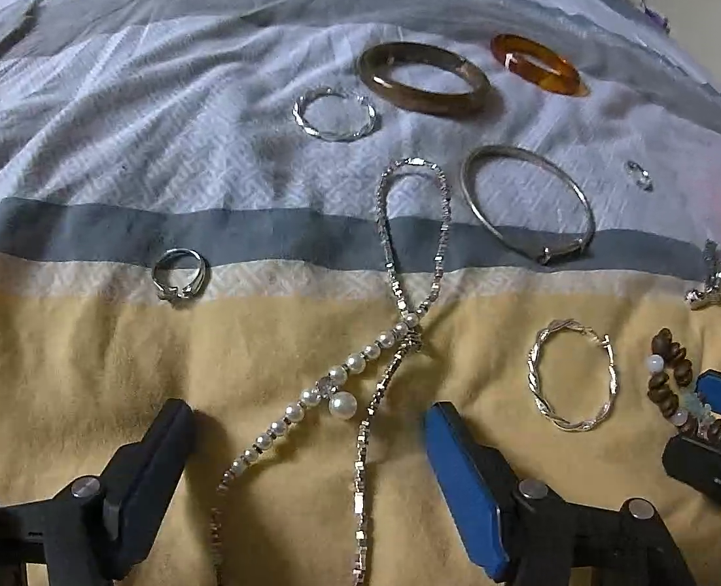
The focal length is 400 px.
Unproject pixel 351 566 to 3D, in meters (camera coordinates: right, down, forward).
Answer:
(0.000, 0.069, 0.085)

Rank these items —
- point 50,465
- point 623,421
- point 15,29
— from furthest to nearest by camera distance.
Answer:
point 15,29, point 623,421, point 50,465

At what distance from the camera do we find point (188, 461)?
0.310 feet

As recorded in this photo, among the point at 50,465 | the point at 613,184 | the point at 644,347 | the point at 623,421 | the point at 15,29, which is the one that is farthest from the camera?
the point at 15,29

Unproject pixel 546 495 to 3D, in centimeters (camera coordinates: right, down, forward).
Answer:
(4.0, 4.1, 7.1)

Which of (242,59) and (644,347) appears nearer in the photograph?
(644,347)

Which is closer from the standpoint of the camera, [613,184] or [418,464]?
[418,464]

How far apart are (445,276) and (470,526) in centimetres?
8.4

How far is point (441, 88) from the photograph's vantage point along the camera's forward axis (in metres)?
0.205

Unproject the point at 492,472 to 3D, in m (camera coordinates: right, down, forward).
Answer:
(0.030, 0.039, 0.080)

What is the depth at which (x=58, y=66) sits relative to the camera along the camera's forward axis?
18.4 centimetres

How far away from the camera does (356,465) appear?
0.099 meters

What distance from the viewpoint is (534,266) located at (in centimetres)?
14.8

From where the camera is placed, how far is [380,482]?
0.320ft

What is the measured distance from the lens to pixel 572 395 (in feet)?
0.395

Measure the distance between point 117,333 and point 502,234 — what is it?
0.472 feet

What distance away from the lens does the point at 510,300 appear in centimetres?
13.6

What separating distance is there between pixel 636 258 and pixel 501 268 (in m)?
0.086

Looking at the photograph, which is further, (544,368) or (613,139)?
(613,139)

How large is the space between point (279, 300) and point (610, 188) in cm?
18.7

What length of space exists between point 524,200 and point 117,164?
0.574 feet

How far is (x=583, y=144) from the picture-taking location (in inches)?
8.07

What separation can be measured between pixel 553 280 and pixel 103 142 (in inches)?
7.77
